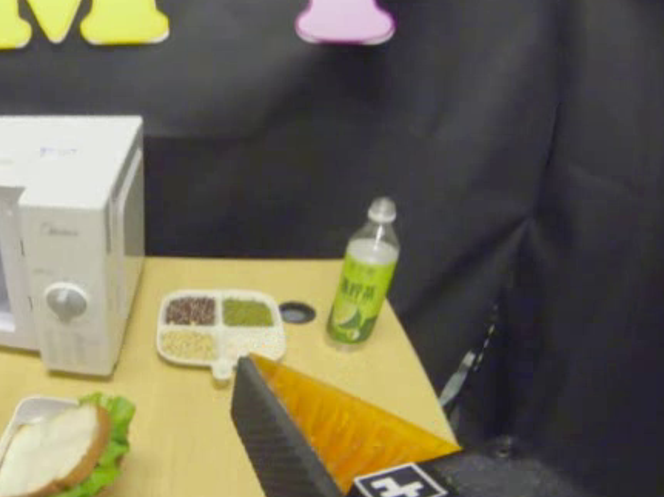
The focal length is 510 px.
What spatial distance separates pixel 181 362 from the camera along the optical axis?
0.541 m

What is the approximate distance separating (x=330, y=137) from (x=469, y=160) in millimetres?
280

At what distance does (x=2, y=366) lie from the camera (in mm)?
458

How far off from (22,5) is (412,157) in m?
0.752

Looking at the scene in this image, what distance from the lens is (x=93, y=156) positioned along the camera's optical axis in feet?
1.580

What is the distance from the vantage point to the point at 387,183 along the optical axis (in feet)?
2.946

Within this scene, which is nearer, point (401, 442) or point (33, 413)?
point (401, 442)

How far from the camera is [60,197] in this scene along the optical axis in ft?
1.210

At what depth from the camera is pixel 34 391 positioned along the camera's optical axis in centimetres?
44.3

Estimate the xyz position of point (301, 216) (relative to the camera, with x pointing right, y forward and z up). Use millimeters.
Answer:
(-56, 897, 66)

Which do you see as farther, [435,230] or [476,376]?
[476,376]

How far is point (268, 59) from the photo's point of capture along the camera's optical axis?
2.451 ft

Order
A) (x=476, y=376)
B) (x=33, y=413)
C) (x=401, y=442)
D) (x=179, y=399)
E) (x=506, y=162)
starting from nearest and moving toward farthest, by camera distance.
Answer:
(x=401, y=442) < (x=33, y=413) < (x=179, y=399) < (x=506, y=162) < (x=476, y=376)

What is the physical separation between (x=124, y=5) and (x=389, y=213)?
55.9 cm

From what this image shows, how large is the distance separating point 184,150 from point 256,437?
750mm

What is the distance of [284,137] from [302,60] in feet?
0.492

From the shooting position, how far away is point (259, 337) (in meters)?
0.612

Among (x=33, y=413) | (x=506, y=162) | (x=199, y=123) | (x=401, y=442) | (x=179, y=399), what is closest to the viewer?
(x=401, y=442)

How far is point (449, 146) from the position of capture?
88.6 cm

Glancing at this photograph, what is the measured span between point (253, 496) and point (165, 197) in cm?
60.8

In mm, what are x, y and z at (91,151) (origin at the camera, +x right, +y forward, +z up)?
(-265, 493, 123)

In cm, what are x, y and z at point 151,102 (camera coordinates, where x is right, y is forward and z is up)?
(-28.8, 74.1, 27.5)

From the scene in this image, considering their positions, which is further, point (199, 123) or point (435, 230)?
point (435, 230)
